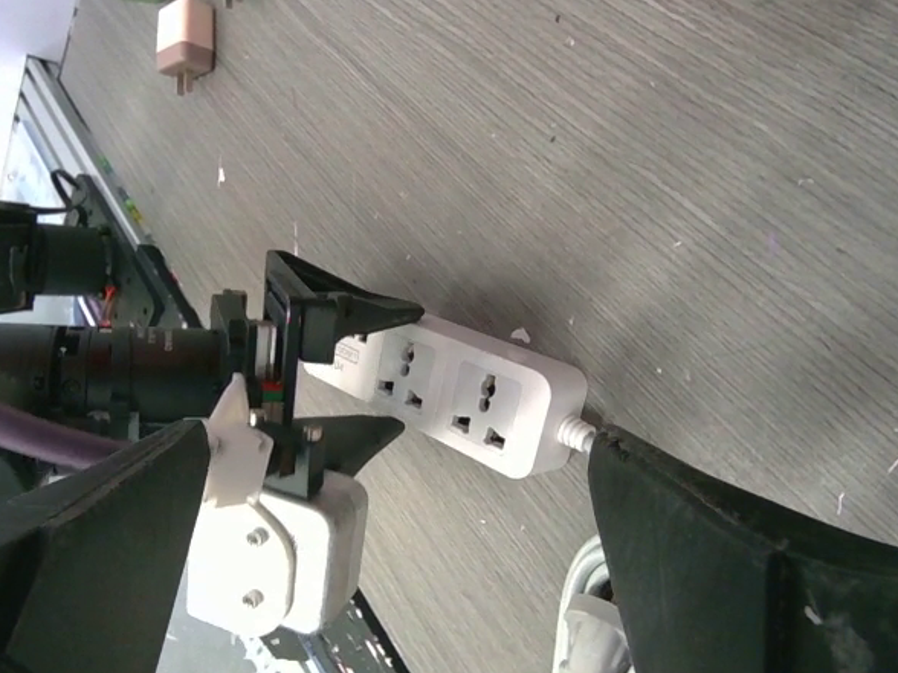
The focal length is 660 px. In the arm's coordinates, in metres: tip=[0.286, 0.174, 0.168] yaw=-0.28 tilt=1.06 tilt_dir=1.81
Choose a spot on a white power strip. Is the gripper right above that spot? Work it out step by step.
White power strip: at (474, 389)
Where the gripper would land: (654, 400)
Gap right in the image ~ -0.070 m
Gap up in the image ~ 0.003 m
Image right, in the arm's axes = (cos(yaw), sin(yaw)) = (cos(-0.28), sin(-0.28)) = (0.961, -0.276)
Image up, in the arm's axes = (-sin(yaw), cos(yaw)) = (0.276, 0.961)
Move = gap right * image right + gap up * image up = -0.070 * (0.961, -0.276) + 0.003 * (0.276, 0.961) = (-0.066, 0.022) m
Goal = tip + move = (0.286, 0.174) + (-0.066, 0.022) = (0.220, 0.196) m
Distance to move = sqrt((-0.066)**2 + 0.022**2) = 0.070 m
Lined up (within 0.02 m)? 0.070 >= 0.02, so no
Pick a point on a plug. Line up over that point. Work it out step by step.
Plug: at (187, 16)
Where the gripper would land: (654, 400)
Gap right in the image ~ -0.318 m
Gap up in the image ~ 0.255 m
Image right, in the arm's axes = (cos(yaw), sin(yaw)) = (cos(-0.28), sin(-0.28)) = (0.961, -0.276)
Image up, in the arm's axes = (-sin(yaw), cos(yaw)) = (0.276, 0.961)
Move = gap right * image right + gap up * image up = -0.318 * (0.961, -0.276) + 0.255 * (0.276, 0.961) = (-0.235, 0.333) m
Goal = tip + move = (0.286, 0.174) + (-0.235, 0.333) = (0.051, 0.507) m
Distance to move = sqrt((-0.235)**2 + 0.333**2) = 0.408 m
Already lined up (within 0.02 m)? 0.408 >= 0.02, so no
